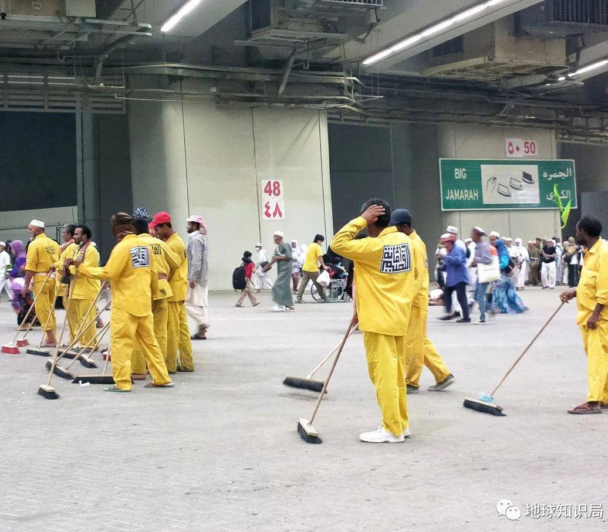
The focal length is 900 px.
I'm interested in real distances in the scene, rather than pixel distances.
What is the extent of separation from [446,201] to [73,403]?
24.4m

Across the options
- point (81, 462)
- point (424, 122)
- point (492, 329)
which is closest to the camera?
point (81, 462)

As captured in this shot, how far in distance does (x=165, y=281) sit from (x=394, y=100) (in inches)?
834

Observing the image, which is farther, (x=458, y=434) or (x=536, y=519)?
(x=458, y=434)

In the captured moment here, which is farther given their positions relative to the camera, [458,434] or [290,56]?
[290,56]

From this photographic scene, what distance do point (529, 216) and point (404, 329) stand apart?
28.0 metres

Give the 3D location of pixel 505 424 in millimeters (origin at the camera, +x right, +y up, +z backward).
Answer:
(1677, -1327, -7541)

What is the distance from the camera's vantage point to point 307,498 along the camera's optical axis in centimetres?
535

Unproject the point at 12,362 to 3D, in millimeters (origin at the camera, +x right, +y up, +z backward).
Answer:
(-3770, -1253, -11718)

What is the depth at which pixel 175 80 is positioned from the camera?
26075 mm

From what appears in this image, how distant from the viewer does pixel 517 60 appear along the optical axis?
87.3ft

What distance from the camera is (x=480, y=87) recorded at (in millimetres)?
31745

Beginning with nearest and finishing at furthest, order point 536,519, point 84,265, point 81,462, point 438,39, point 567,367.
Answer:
point 536,519
point 81,462
point 84,265
point 567,367
point 438,39

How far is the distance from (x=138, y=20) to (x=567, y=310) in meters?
12.3

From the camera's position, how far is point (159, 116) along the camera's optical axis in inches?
1031

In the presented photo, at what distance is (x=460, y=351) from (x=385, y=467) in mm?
6643

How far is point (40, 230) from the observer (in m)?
14.0

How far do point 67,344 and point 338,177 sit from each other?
26199 millimetres

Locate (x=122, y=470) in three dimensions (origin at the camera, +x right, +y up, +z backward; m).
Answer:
(-1.22, -1.37, -6.07)

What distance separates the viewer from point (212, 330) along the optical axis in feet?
52.1

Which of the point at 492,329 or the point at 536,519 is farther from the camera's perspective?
the point at 492,329

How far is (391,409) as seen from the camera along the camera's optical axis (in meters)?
6.77

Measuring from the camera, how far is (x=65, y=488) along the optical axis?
5641mm
